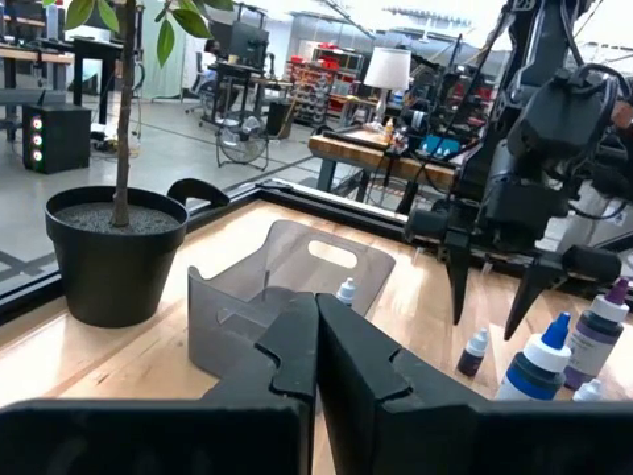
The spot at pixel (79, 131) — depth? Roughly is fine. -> 291cm
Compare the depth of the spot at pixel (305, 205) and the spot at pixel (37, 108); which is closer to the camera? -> the spot at pixel (305, 205)
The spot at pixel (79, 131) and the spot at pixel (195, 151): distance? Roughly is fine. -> 106cm
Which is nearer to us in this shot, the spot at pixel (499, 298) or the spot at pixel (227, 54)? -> the spot at pixel (499, 298)
